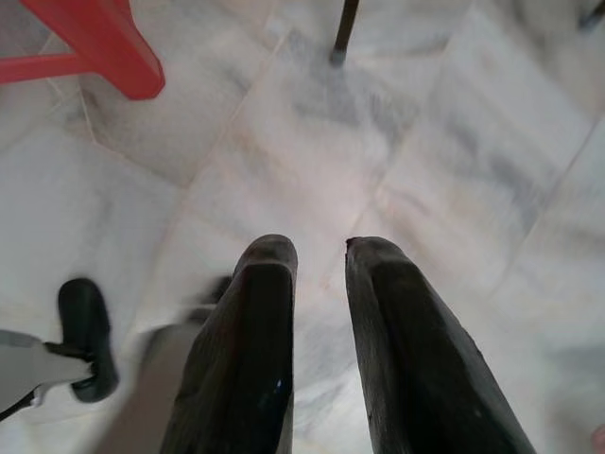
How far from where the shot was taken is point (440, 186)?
683mm

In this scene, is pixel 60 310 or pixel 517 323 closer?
pixel 60 310

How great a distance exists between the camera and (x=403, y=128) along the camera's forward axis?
0.673m

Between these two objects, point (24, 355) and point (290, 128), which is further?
point (290, 128)

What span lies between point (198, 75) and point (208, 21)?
93mm

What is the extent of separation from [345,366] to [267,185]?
340mm

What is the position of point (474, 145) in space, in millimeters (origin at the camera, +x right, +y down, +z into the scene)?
(311, -144, 695)

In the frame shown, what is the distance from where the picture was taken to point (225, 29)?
0.644 meters

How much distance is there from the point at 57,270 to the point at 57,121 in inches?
9.52

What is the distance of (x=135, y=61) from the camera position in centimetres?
54.6

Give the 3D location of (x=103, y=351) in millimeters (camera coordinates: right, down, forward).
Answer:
(-317, 202, 601)

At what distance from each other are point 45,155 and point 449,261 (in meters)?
0.706

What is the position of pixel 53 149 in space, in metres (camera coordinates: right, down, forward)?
(-0.407, -0.121, 0.616)

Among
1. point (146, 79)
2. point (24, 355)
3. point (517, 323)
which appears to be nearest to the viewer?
point (24, 355)

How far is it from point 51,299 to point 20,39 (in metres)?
0.422

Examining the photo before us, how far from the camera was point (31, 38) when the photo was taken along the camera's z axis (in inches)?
24.10

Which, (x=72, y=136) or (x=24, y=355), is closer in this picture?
(x=24, y=355)

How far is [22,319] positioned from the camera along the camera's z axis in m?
0.614

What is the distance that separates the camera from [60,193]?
24.27 inches

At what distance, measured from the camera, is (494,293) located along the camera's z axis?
2.270 ft

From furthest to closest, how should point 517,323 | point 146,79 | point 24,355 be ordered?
point 517,323 → point 146,79 → point 24,355

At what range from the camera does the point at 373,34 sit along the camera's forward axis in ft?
2.220

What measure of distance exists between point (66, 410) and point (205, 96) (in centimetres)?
56.4
